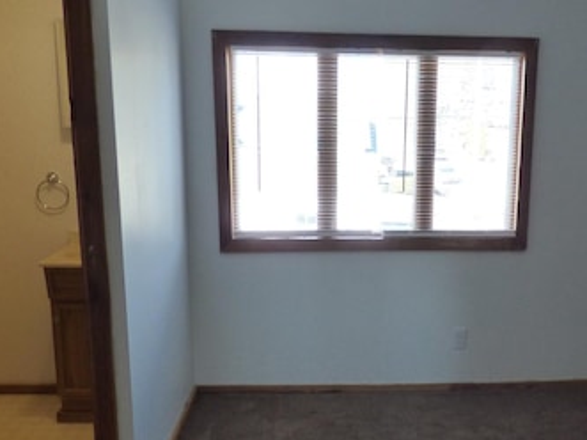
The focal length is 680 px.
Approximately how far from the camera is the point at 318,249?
12.2 ft

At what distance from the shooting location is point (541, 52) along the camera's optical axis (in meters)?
3.52

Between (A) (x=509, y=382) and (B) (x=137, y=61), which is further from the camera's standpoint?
(A) (x=509, y=382)

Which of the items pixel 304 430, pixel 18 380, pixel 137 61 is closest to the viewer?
pixel 137 61

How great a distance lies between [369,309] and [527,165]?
117cm

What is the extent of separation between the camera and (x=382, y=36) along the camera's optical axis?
11.6 ft

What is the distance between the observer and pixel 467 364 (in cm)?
382

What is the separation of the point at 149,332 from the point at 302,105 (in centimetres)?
142

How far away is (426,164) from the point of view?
364 centimetres

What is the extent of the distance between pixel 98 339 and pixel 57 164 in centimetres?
161

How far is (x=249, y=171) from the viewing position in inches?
147

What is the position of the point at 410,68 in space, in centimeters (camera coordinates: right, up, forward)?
(62, 79, 358)

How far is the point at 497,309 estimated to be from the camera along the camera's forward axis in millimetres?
3753

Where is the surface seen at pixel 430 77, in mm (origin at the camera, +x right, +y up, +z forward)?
(720, 745, 3582)

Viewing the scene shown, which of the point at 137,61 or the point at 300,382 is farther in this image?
the point at 300,382

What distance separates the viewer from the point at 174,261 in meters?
3.45

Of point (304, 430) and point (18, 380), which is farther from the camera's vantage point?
point (18, 380)

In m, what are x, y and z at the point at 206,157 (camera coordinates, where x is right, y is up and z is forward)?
(-0.44, 0.32, 3.69)

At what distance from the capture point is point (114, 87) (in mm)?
2521

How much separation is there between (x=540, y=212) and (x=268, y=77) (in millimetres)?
1626

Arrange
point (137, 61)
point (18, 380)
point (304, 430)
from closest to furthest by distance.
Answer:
point (137, 61), point (304, 430), point (18, 380)

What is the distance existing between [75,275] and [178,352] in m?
0.62

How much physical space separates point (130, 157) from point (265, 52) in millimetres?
1208
